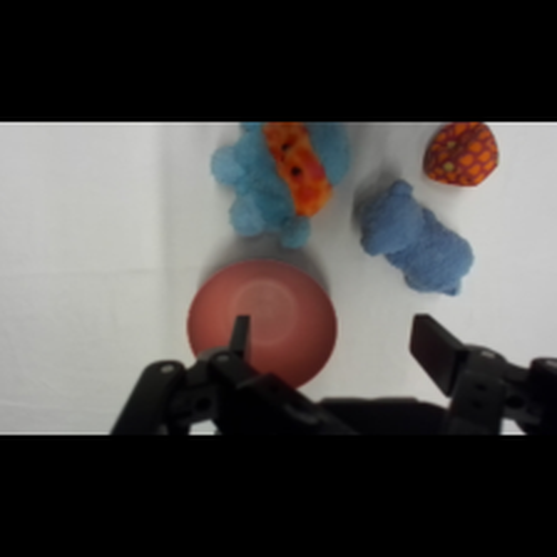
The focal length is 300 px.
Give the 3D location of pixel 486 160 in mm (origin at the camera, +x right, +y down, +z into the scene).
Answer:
(208, -123, 303)

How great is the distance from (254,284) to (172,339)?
14.4 centimetres

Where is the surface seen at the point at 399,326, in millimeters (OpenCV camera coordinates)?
(168, 63, 422)

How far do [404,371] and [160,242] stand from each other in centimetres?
38.7

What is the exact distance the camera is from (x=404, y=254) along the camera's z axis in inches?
13.81

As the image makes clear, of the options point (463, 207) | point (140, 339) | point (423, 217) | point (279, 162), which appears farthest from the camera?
point (140, 339)

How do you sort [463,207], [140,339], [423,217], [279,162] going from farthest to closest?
[140,339] > [463,207] > [423,217] > [279,162]

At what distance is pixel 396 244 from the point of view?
1.053 feet

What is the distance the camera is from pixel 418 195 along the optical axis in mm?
367

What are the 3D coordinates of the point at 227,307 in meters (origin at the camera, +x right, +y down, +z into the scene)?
(-0.070, 0.034, 0.405)

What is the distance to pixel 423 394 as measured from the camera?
45.4 cm

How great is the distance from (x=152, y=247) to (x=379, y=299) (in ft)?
1.005

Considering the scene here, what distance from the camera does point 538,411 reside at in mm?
102

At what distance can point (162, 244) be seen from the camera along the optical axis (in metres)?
0.385

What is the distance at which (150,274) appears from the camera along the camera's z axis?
1.301 feet

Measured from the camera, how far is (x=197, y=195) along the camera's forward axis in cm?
36.6

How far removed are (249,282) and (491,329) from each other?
344 mm

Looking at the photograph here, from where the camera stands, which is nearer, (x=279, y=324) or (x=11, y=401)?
(x=279, y=324)

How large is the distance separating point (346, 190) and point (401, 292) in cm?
15.6

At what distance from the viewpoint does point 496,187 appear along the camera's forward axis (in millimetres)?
365

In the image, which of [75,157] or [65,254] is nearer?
[75,157]

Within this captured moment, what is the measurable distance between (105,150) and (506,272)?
0.523 meters

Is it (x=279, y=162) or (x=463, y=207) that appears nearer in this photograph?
(x=279, y=162)
